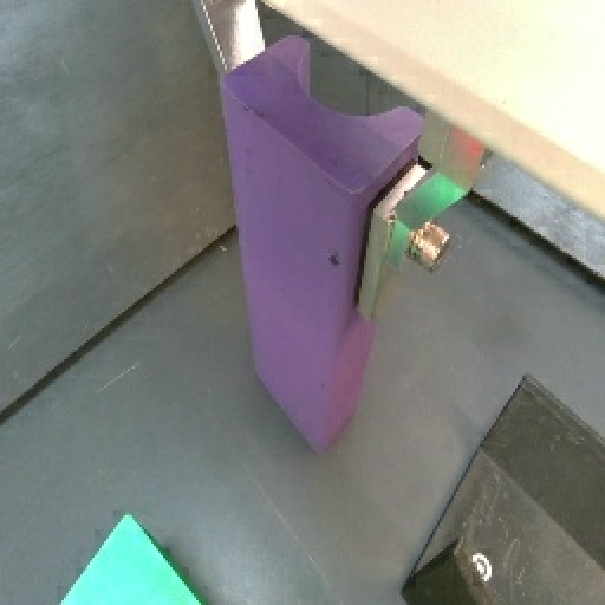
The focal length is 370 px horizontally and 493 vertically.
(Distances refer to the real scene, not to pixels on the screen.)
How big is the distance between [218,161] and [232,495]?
18.1 centimetres

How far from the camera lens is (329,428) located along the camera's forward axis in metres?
0.198

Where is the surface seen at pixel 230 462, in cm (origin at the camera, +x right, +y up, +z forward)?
(-3.8, -6.9, 21.3)

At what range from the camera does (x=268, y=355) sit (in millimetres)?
206

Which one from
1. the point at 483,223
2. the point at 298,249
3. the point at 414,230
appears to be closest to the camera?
the point at 414,230

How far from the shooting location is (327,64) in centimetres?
33.1

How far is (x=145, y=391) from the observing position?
0.765 feet

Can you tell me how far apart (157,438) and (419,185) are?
186 millimetres

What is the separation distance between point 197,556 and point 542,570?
6.86 inches

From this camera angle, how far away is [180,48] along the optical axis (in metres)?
0.264

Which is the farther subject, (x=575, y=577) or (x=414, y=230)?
(x=575, y=577)

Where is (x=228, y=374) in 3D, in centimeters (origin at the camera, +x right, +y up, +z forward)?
(-4.4, -3.5, 23.9)

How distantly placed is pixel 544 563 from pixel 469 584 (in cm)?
9.0

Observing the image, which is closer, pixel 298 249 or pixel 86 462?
pixel 298 249

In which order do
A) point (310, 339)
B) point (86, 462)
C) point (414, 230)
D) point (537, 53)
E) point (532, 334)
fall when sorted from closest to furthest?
point (537, 53) < point (414, 230) < point (310, 339) < point (86, 462) < point (532, 334)

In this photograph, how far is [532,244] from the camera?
292 mm

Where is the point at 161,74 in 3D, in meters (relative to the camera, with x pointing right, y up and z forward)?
(-0.094, 0.121, 0.258)

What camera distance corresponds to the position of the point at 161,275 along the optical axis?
263mm

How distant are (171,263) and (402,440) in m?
0.181

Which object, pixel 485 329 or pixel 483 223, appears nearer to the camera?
pixel 485 329

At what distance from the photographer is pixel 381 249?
11.2cm

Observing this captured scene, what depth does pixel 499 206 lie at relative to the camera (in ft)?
0.978

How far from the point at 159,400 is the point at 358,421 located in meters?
0.124
